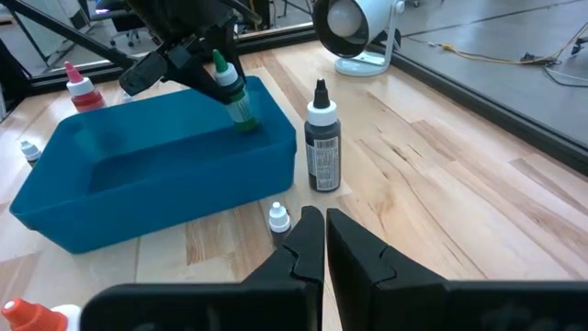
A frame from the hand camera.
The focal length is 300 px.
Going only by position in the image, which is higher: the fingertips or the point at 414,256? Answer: the fingertips
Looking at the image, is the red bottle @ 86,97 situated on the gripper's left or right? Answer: left
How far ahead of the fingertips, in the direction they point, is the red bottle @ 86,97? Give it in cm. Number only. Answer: 30.3
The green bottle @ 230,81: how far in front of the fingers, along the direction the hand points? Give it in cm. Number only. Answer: 27.5
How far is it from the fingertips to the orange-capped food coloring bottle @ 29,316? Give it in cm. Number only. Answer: 12.2
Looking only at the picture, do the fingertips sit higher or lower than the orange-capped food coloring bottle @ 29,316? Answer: higher
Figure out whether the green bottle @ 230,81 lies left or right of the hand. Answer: left
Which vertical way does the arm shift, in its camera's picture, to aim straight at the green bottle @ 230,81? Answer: up
